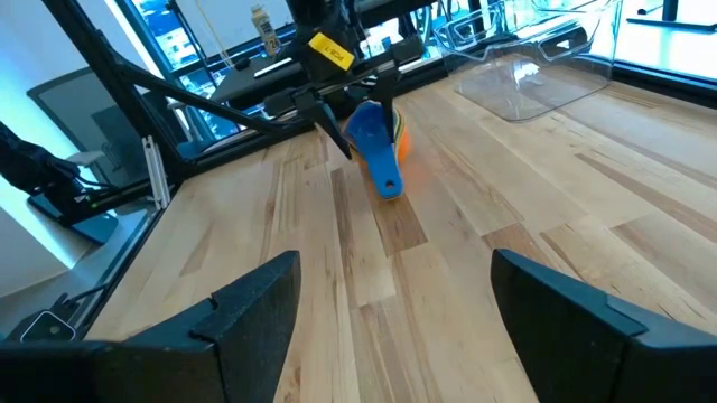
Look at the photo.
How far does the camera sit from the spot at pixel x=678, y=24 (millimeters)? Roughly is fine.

2826

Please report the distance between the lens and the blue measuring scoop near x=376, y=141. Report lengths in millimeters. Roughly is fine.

409

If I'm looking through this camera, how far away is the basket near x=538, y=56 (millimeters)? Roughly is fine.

447

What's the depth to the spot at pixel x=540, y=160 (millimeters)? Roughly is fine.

397

